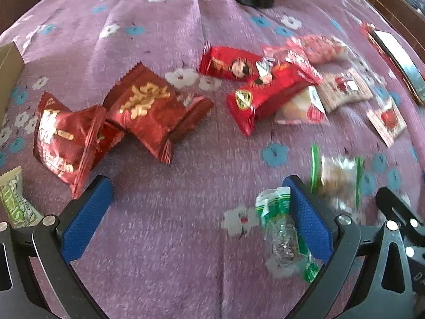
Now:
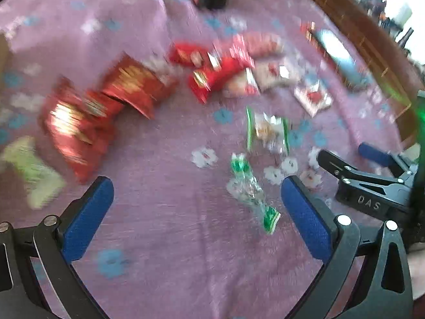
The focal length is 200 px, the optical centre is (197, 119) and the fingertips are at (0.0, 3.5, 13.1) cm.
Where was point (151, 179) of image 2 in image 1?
[163, 249]
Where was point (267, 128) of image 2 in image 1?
[338, 179]
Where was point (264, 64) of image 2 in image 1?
[330, 78]
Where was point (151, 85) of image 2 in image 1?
[168, 110]
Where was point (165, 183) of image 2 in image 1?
[180, 255]
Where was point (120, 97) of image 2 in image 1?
[125, 126]
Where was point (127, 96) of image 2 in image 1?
[133, 125]
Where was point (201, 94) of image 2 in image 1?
[244, 121]
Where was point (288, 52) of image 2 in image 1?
[353, 60]
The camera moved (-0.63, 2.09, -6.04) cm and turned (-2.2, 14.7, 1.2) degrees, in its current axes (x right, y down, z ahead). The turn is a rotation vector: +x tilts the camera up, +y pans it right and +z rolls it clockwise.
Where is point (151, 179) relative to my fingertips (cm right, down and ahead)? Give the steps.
In image 1: (163, 249)
Lens distortion: too large to triangulate
Depth ≈ 14.7 cm
Right of the camera ≈ -3.5 cm
Down from the camera ≈ 4.7 cm
From the fingertips = (right, down, depth) − fingertips = (-3.5, 4.7, 14.7) − (0.0, 3.5, 13.1) = (-3.5, 1.2, 1.6) cm
Would the fingertips close on that exact spot? maybe
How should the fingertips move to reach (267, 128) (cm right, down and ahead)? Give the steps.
In image 1: (338, 179)
Lens distortion: too large to triangulate
Depth ≈ 17.5 cm
Right of the camera ≈ 6.4 cm
Down from the camera ≈ 0.8 cm
From the fingertips = (right, down, depth) − fingertips = (6.4, 0.8, 17.5) − (0.0, 3.5, 13.1) = (6.4, -2.7, 4.4) cm
Would the fingertips close on that exact spot? no
